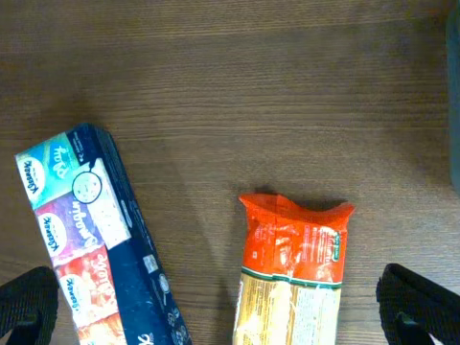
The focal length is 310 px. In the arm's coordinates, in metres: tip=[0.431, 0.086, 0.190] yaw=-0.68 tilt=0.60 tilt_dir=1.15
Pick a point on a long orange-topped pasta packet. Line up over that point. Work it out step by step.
Long orange-topped pasta packet: at (297, 236)
Going straight down, the gripper lands at: (260, 238)
Error right in the picture ~ 0.030 m
Error up in the picture ~ 0.003 m
Picture right, in the arm's axes = (cos(yaw), sin(yaw)) = (cos(-0.68), sin(-0.68)) = (0.778, -0.629)
Picture up, in the arm's axes = (-sin(yaw), cos(yaw)) = (0.629, 0.778)
Move = error right * picture right + error up * picture up = 0.030 * (0.778, -0.629) + 0.003 * (0.629, 0.778) = (0.025, -0.017) m
Target = tip + move = (0.431, 0.086) + (0.025, -0.017) = (0.456, 0.069) m
Distance to move = sqrt(0.025**2 + (-0.017)**2) = 0.030 m
Lined up before the move (within 0.02 m)? 0.030 >= 0.02, so no
